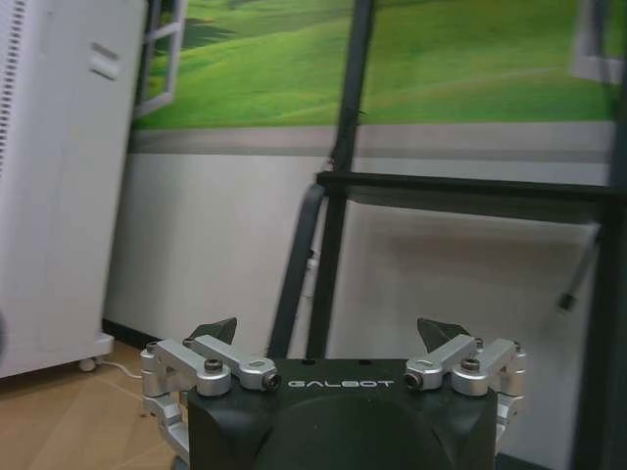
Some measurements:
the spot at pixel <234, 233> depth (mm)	1165
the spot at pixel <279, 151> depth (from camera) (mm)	1105
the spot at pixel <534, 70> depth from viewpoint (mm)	810
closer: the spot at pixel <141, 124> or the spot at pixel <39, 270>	spot at pixel <39, 270>
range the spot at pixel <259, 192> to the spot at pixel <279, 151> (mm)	134
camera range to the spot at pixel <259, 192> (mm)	1132
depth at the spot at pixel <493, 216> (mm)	767
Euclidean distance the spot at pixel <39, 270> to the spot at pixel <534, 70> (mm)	1203
